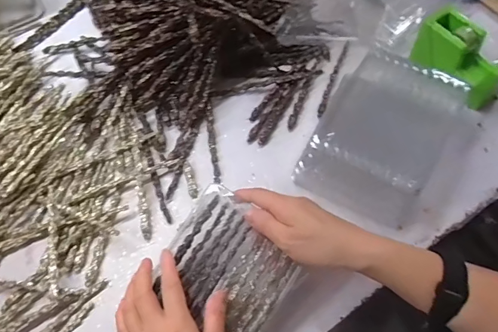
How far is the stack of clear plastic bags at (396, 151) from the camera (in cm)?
52.0
